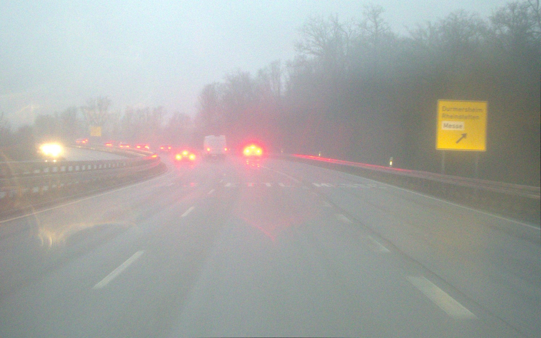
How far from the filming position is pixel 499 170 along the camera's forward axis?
43.3m

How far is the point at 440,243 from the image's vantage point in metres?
43.6

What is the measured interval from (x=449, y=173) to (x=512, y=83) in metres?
4.85

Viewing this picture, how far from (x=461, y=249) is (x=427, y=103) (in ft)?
22.0

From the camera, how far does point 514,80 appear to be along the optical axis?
4301 cm

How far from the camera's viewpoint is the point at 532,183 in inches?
1699

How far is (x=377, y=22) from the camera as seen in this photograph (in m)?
43.5

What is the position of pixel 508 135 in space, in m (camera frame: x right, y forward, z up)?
(10.71, 43.18, 1.36)

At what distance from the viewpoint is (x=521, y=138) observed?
141ft

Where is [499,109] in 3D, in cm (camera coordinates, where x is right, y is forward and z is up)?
(1036, 4335, 251)

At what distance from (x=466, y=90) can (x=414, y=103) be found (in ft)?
7.77

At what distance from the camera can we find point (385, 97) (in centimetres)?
4397

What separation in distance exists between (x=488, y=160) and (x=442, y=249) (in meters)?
4.46

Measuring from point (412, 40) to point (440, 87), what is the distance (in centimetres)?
247

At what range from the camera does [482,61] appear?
43180mm

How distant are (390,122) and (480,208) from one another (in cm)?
559

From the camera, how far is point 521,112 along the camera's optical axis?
43031 millimetres

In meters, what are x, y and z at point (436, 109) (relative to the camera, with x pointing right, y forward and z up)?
(7.60, 43.66, 2.51)
